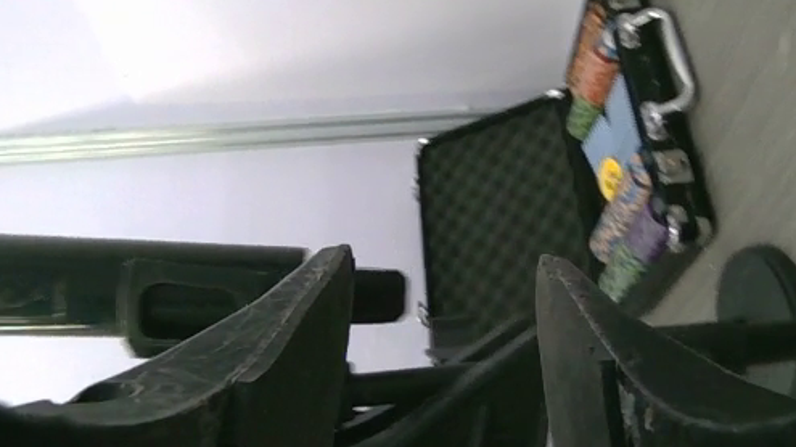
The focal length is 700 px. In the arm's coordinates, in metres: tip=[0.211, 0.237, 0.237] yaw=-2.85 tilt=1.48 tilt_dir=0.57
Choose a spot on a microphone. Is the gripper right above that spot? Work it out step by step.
Microphone: pixel (10, 280)
Going straight down, the gripper lands: right of the picture
Gap right in the picture ~ -0.029 m
Gap up in the picture ~ -0.065 m
Picture right, in the arm's axes = (cos(yaw), sin(yaw)) = (cos(-2.85), sin(-2.85)) = (-0.958, -0.287)
Picture up, in the arm's axes = (-sin(yaw), cos(yaw)) = (0.287, -0.958)
Move = gap right * picture right + gap up * picture up = -0.029 * (-0.958, -0.287) + (-0.065) * (0.287, -0.958) = (0.009, 0.071) m
New position = tip + move = (0.211, 0.237) + (0.009, 0.071) = (0.220, 0.308) m
Length of the move = sqrt(0.009**2 + 0.071**2) = 0.072 m
Lined up (within 0.02 m)? 0.072 >= 0.02, so no
